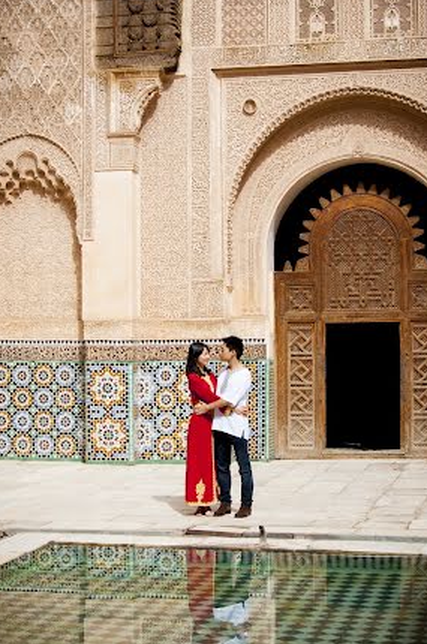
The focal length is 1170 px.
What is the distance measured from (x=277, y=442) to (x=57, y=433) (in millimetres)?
1675

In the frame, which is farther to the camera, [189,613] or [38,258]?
[38,258]

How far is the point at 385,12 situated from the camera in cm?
858

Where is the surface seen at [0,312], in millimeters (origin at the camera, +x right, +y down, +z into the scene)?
(-1654, -76, 9079)

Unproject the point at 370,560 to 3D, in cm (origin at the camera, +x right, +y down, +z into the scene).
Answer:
(65, 98, 478)

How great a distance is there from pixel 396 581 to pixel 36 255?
207 inches

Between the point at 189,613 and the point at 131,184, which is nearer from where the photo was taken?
the point at 189,613

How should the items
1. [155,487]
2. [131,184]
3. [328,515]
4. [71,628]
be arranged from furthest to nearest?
[131,184]
[155,487]
[328,515]
[71,628]

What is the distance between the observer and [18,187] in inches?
354

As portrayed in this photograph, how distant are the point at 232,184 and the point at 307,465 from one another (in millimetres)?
2139

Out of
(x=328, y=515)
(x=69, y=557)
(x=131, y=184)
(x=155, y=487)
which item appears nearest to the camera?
(x=69, y=557)

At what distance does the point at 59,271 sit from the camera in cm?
893

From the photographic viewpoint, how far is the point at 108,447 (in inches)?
340

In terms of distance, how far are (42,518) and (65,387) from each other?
3.01 m

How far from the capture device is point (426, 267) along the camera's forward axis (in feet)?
28.6

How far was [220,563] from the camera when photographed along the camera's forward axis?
485 centimetres

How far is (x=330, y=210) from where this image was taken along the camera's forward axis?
8.91m

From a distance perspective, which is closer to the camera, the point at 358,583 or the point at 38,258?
the point at 358,583

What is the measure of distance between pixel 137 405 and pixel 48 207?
5.52ft

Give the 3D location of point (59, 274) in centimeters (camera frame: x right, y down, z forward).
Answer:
(-118, -36, 893)

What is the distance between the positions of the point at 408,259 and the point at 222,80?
6.38 feet

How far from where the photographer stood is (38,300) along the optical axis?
354 inches

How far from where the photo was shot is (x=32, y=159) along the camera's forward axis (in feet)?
29.1
